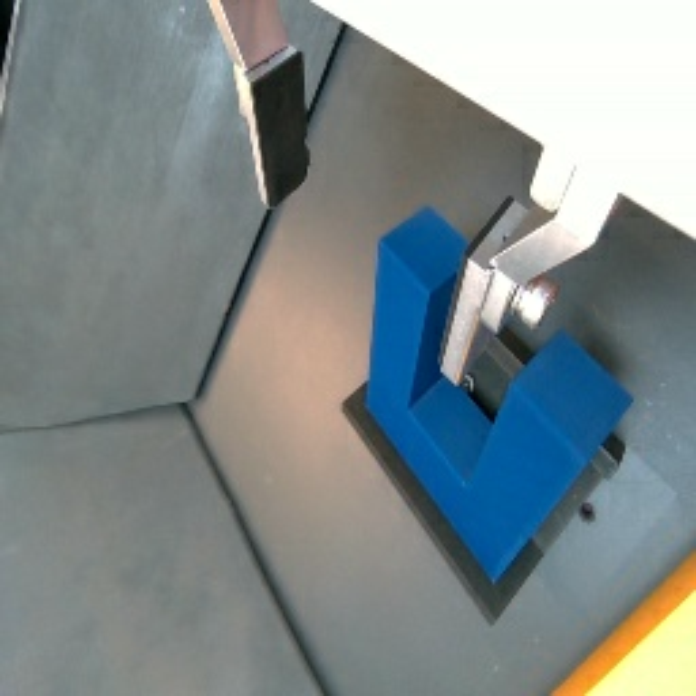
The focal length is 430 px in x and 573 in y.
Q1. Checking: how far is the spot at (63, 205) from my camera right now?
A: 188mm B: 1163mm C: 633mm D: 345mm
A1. D

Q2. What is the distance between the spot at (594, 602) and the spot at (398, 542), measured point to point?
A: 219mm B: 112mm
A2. B

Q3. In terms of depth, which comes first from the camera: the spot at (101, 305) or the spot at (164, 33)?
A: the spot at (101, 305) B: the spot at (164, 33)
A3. B

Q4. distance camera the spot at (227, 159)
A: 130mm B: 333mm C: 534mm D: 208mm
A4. B

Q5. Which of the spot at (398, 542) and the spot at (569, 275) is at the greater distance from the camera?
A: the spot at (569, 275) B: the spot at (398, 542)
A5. B

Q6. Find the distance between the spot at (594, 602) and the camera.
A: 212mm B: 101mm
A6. A

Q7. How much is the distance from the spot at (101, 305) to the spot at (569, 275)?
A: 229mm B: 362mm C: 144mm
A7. B

